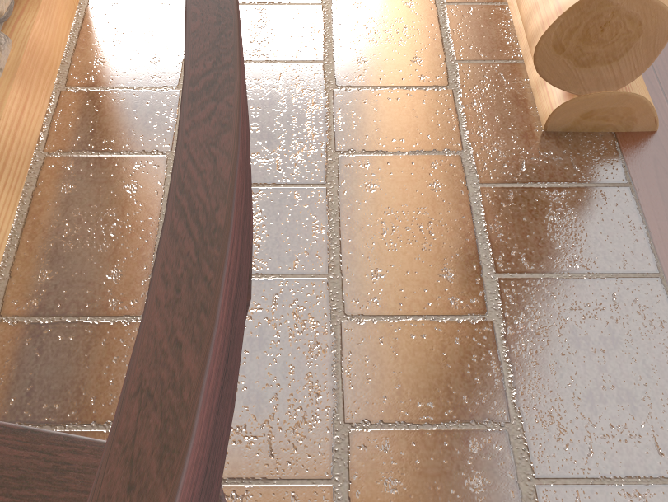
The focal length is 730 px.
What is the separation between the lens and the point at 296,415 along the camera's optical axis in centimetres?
157

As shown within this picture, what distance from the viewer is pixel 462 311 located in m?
1.75

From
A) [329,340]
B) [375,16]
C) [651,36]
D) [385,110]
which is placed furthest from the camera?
[375,16]

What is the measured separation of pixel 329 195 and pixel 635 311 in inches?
31.9

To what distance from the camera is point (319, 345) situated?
5.51 feet

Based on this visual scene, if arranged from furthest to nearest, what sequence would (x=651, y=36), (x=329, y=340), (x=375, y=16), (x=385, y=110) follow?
(x=375, y=16), (x=385, y=110), (x=651, y=36), (x=329, y=340)

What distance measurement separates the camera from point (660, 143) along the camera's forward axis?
2.11m

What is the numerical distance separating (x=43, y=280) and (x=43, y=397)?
1.06 ft

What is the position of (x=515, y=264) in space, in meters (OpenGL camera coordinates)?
(0.45, -0.03, -1.84)

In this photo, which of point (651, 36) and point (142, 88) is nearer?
point (651, 36)

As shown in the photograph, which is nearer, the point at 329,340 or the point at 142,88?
the point at 329,340

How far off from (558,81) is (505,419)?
94cm

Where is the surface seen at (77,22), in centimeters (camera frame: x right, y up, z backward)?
(-84, 75, -239)

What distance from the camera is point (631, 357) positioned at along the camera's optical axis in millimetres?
1686

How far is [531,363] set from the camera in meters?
1.67

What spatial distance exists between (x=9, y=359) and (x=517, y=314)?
1.19 meters

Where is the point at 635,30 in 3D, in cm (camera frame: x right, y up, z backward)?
(75, 55, -186)

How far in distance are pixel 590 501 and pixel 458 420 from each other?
30cm

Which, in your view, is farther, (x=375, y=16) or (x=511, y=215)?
(x=375, y=16)

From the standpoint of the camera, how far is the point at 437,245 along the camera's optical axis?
6.13ft

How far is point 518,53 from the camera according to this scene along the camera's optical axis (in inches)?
92.3

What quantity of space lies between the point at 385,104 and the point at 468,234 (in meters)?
0.53

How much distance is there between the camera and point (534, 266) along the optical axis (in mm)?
1836
